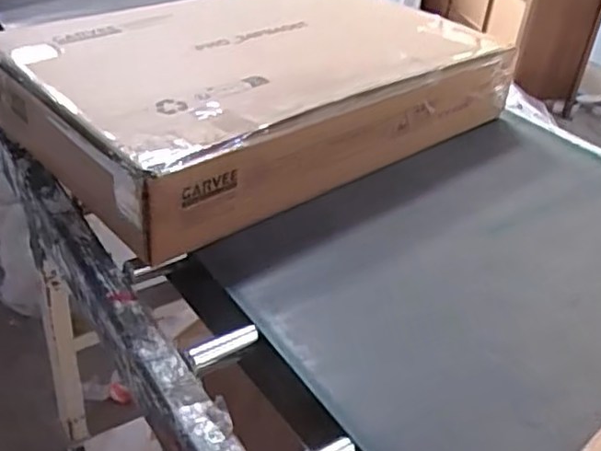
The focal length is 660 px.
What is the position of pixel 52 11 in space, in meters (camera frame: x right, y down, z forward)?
(-0.677, -0.583, 1.743)

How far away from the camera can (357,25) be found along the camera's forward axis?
1.291 meters

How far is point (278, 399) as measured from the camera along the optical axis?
0.878 meters

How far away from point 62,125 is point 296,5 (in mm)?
566

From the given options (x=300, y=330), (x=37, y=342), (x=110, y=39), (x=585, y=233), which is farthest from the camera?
(x=37, y=342)

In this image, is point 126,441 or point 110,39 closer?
point 110,39

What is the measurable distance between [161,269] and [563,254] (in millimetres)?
596

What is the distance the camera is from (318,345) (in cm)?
84.0

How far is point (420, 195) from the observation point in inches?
44.75

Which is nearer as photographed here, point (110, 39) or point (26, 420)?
point (110, 39)

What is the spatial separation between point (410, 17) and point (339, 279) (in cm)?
62.5

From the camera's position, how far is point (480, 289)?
93.5 centimetres

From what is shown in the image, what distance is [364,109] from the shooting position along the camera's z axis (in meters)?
1.079

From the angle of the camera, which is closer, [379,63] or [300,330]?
[300,330]

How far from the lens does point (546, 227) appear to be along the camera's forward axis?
108.3 centimetres

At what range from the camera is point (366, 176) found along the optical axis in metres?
1.157

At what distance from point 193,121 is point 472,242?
0.459 meters

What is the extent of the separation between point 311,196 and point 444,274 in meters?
0.267

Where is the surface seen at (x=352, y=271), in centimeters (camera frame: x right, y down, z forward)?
(7.2, 6.4, 95.3)

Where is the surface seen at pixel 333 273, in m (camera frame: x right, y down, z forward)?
(0.046, 0.067, 0.945)

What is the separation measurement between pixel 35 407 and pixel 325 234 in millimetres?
988

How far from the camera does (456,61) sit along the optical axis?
1201mm

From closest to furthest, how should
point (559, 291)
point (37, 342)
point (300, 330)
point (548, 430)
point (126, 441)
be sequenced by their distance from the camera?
point (548, 430) < point (300, 330) < point (559, 291) < point (126, 441) < point (37, 342)
